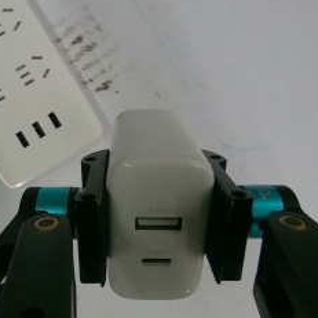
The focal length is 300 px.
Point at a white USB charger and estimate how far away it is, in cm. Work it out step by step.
Position in the image: (160, 212)
Edges: (111, 200), (208, 212)
Span in the image = √((208 - 111)² + (212 - 200)²) = 98 px
Physical span ≈ 2.9 cm
Depth = focal length × physical span / span in the image = 300 × 2.9 / 98 = 8.9 cm
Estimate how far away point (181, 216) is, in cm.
8.7
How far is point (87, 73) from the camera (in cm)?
25.7
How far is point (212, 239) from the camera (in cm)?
8.8
